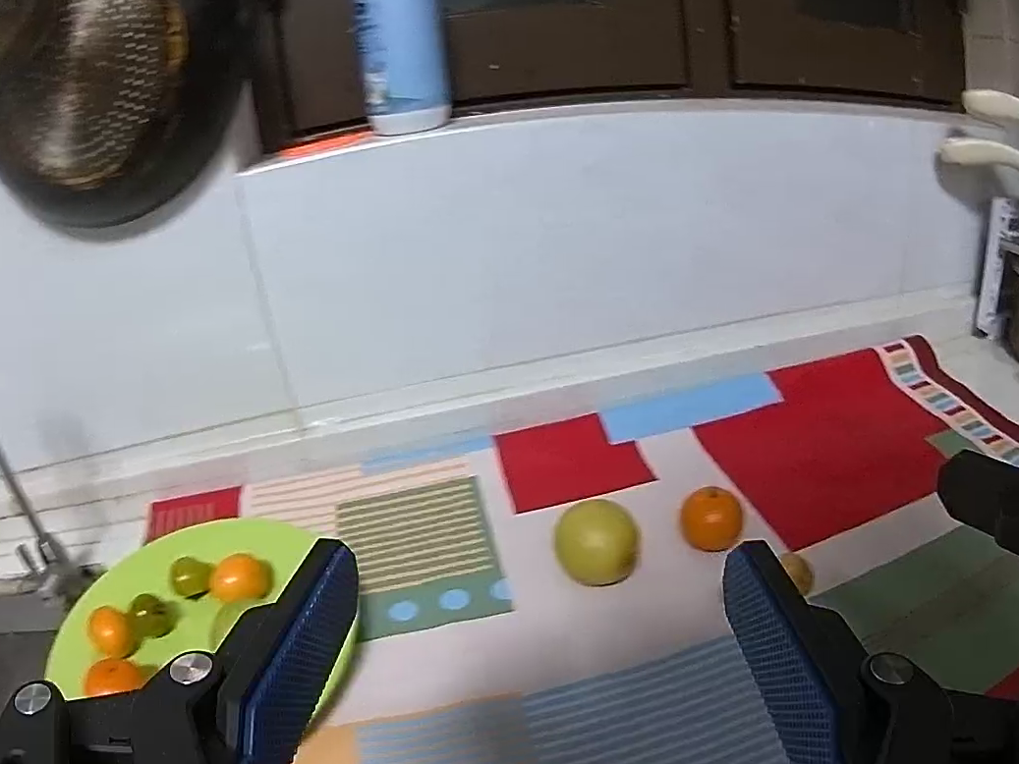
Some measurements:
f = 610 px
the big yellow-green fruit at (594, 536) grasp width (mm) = 47
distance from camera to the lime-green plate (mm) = 369
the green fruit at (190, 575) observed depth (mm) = 334
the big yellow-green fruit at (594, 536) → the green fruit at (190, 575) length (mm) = 262
